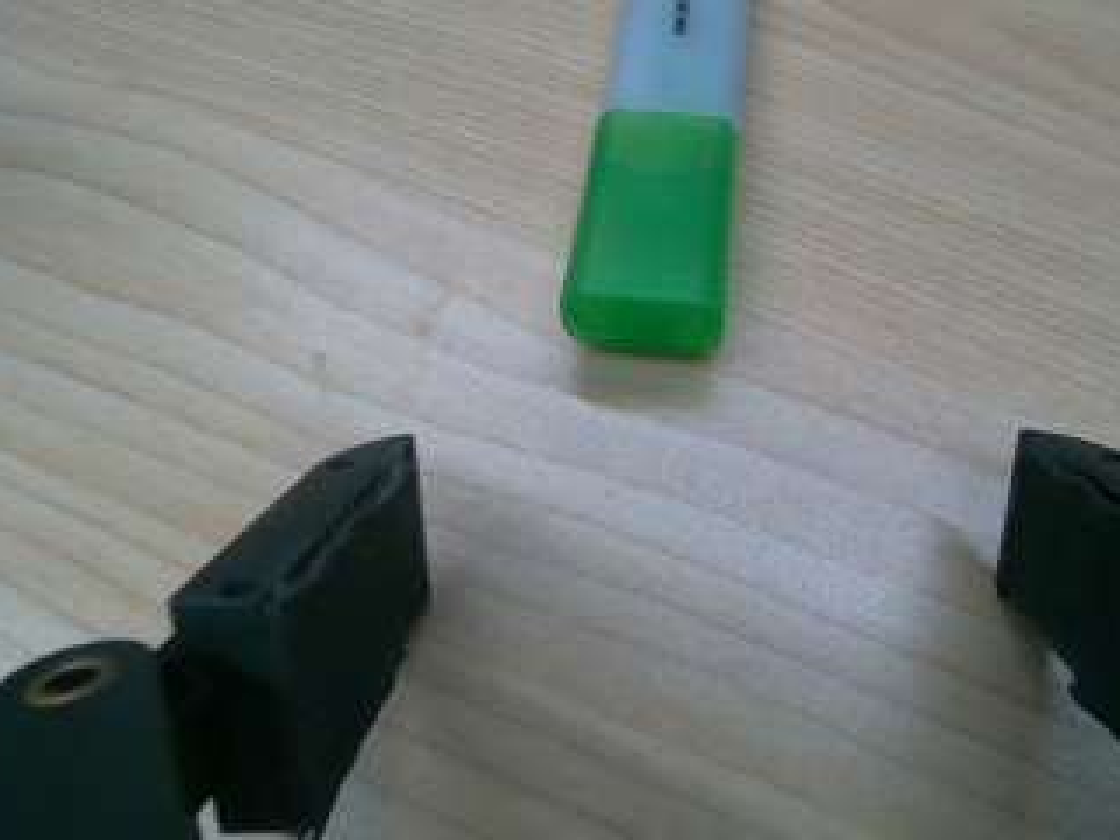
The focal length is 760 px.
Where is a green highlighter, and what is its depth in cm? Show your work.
Position in the image: (649, 253)
Opposite edges: (589, 168), (732, 180)
Apparent span = √((732 − 589)² + (180 − 168)²) = 144 px
Actual span ≈ 2.3 cm
Depth = focal length × actual span / apparent span = 760 × 2.3 / 144 = 12.1 cm
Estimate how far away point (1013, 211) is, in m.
0.137
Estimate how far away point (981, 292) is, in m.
0.128
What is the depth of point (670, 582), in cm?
10.5
